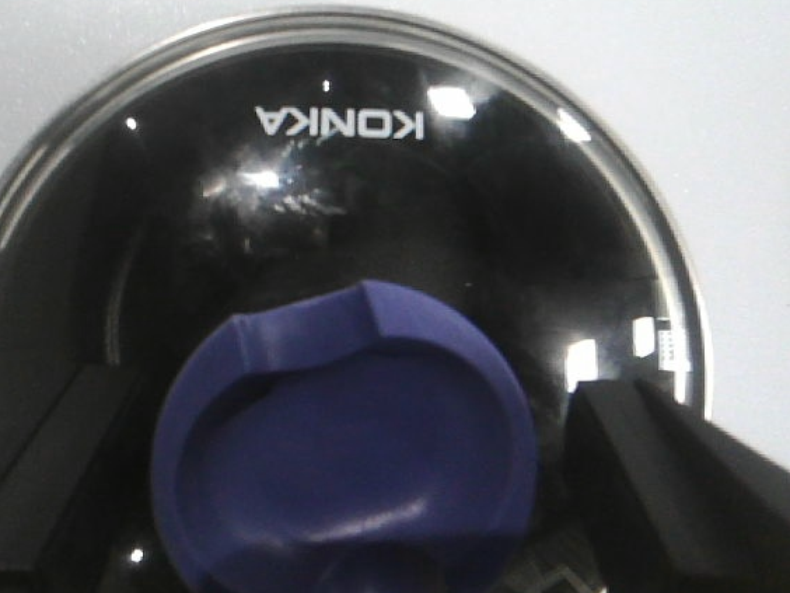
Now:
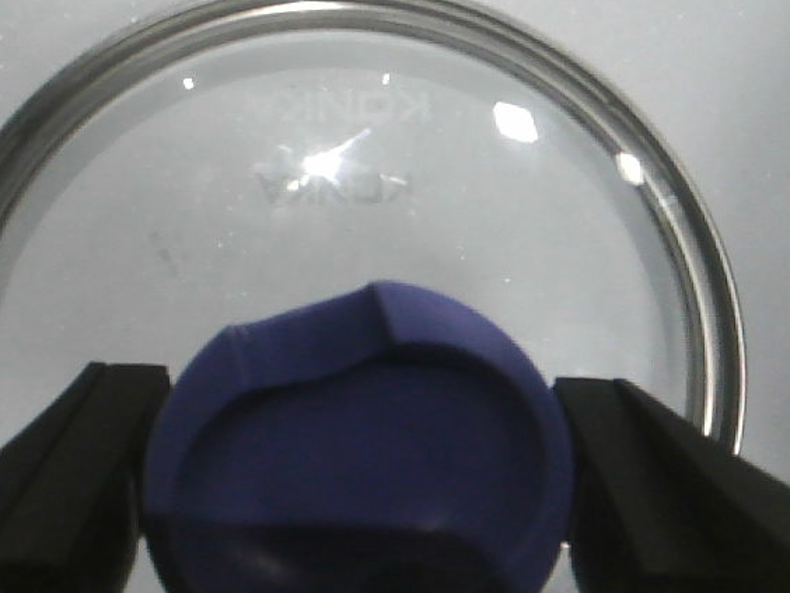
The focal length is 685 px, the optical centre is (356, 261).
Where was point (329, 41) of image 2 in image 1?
out of view
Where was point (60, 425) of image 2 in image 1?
on the gripper
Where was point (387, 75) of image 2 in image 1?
out of view
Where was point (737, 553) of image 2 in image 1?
on the gripper
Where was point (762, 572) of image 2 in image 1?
on the gripper
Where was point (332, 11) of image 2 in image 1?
out of view
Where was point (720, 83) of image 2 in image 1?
out of view
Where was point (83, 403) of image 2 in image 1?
on the gripper
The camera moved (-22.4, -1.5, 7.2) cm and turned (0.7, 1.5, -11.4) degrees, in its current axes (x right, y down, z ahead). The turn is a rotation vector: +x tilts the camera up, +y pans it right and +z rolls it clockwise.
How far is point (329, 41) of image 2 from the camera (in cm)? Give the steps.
In image 1: out of view, so can't triangulate
Estimated depth ~ 15.3 cm
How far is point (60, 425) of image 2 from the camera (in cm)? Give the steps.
In image 1: it moves with the camera, so can't triangulate
Estimated depth ~ 9.0 cm
